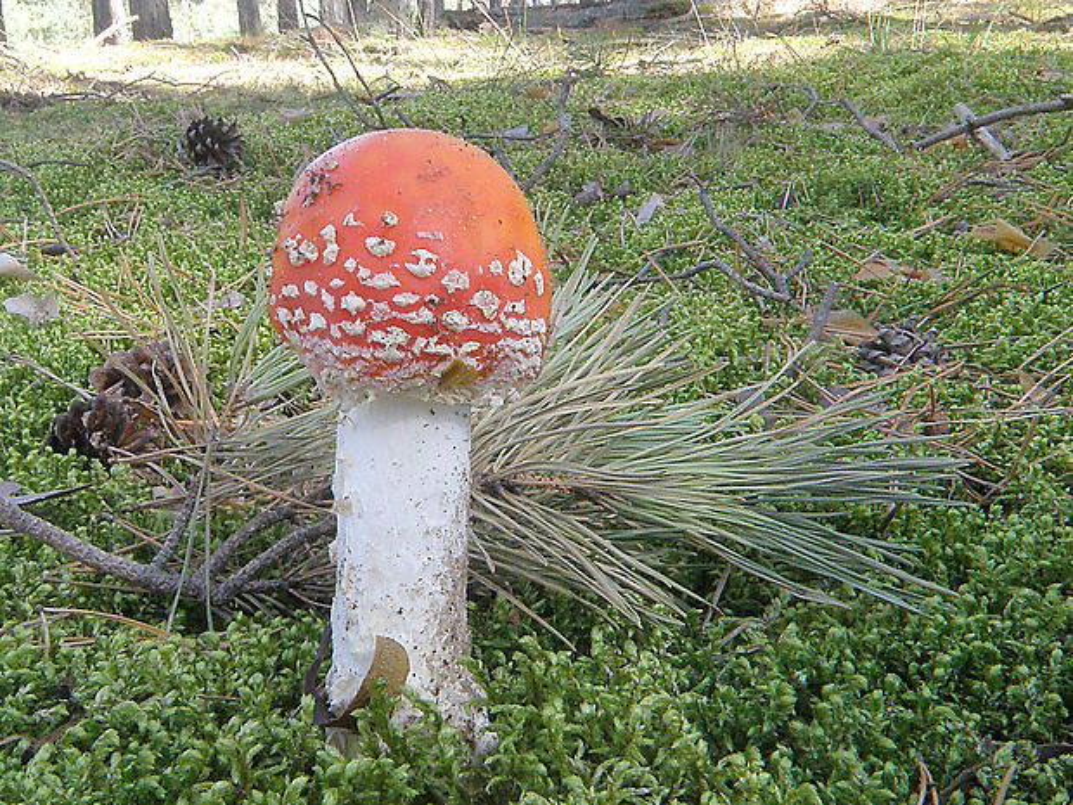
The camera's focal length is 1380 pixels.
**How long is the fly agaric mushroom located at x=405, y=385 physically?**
Roughly 14.0 cm.

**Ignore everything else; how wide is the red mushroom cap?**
Roughly 6.6 cm.

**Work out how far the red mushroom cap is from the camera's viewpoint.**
Roughly 31.6 cm.

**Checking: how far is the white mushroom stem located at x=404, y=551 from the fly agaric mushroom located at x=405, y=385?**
Roughly 4.6 cm.

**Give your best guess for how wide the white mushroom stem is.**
Roughly 3.3 cm.

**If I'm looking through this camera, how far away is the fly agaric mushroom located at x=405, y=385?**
Roughly 32.7 cm.

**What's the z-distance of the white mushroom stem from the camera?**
Roughly 34.6 cm.

